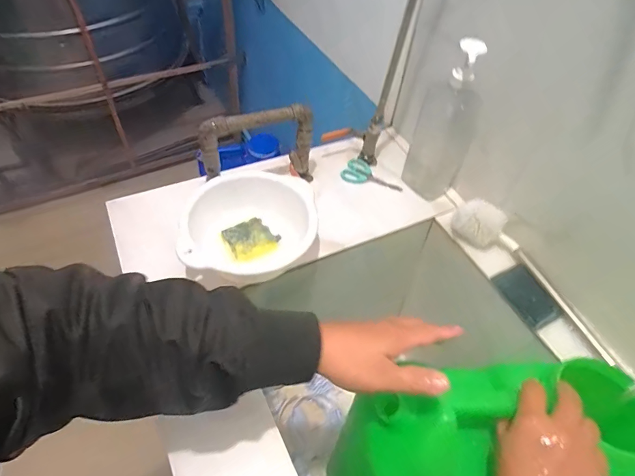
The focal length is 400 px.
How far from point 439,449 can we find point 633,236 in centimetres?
43.4

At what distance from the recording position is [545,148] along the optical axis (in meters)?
0.590

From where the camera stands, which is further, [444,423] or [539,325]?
[539,325]

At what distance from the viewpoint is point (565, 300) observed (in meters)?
0.639

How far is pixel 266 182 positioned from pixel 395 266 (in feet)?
0.971

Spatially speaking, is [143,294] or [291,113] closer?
[143,294]

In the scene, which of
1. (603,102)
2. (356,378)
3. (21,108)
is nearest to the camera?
(356,378)

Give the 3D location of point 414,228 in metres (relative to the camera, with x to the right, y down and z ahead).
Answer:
(0.183, -0.017, 0.748)

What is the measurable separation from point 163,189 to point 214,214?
15.9 centimetres

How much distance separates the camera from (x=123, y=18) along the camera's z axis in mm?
1550

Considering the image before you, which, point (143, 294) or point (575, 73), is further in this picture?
point (575, 73)

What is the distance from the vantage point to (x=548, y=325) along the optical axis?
61.4 centimetres

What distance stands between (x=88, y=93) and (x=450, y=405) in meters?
1.745

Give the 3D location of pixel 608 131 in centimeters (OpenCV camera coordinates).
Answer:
(38.1, -13.9, 52.1)

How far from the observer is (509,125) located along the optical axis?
61.1 cm

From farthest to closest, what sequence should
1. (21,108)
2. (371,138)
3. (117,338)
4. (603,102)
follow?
1. (21,108)
2. (371,138)
3. (603,102)
4. (117,338)

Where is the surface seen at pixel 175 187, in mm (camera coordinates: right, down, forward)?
(-266, -94, 742)

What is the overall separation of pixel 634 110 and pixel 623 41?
0.277ft

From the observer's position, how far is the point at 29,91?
1671 millimetres

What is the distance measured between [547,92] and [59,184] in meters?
1.956

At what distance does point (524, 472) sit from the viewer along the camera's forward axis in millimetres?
365

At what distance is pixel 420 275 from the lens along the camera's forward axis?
2.453ft

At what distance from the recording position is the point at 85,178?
1.836 meters
